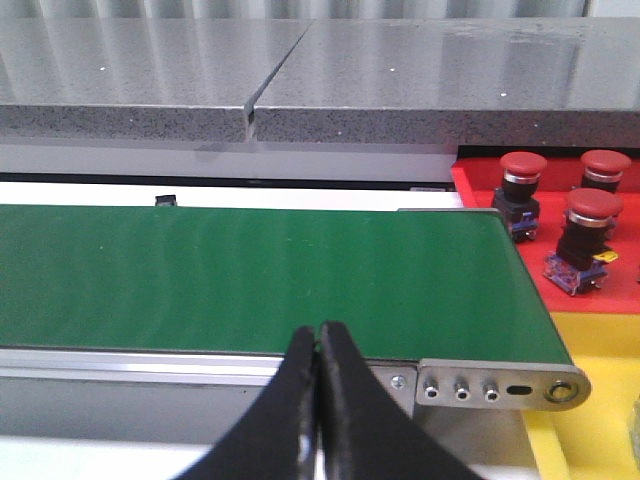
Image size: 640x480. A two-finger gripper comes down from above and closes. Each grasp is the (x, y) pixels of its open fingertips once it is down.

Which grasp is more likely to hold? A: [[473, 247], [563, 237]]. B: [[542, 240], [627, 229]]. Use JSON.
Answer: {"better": "B", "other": "finger_hits_object"}

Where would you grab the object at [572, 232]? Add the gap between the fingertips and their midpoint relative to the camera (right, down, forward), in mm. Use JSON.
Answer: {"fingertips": [[553, 240], [620, 231]], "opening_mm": 55, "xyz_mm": [202, 6, 371]}

